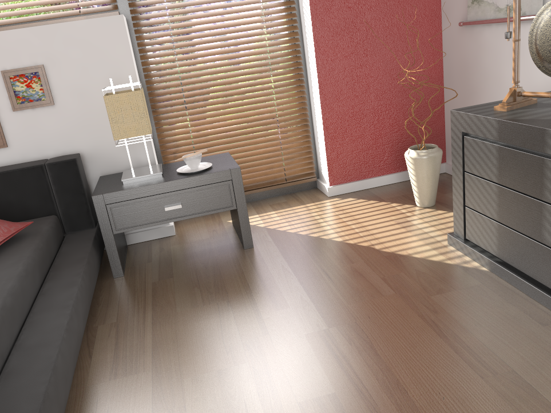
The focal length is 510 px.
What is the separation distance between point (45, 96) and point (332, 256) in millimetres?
1640

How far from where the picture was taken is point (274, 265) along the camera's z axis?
2338 millimetres

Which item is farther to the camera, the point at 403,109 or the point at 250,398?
the point at 403,109

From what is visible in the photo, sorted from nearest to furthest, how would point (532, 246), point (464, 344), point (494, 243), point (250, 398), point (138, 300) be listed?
1. point (250, 398)
2. point (464, 344)
3. point (532, 246)
4. point (494, 243)
5. point (138, 300)

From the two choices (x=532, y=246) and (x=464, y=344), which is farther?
(x=532, y=246)

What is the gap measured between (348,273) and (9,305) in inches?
50.7

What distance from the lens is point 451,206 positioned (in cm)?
273

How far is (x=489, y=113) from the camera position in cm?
192

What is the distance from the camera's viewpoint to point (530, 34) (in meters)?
1.83

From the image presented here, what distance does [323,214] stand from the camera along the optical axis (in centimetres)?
288

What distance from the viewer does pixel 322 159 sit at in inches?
126

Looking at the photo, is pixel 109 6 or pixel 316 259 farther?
pixel 109 6

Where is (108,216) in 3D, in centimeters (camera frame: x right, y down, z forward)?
(-78, 5, 236)

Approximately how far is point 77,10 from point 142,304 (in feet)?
5.47

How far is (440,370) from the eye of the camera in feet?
4.94

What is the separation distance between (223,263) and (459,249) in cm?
108

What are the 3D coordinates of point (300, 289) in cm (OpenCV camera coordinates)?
(10, 34, 209)

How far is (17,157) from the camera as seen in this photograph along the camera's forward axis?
2.61m

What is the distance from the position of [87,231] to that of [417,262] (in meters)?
1.63

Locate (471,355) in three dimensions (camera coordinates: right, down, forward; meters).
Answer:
(0.60, 0.45, 1.55)

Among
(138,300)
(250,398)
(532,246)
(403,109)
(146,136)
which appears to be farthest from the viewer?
(403,109)

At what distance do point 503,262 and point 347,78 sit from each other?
4.88 ft

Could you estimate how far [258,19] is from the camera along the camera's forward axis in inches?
117
